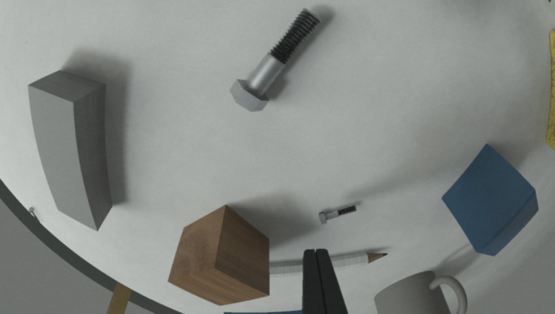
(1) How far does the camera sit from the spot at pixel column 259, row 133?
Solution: 9.4 cm.
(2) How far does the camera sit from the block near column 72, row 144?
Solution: 6.6 cm.
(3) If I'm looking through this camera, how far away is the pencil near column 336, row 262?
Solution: 14.4 cm.
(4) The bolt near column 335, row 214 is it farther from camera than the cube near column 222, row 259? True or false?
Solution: True.
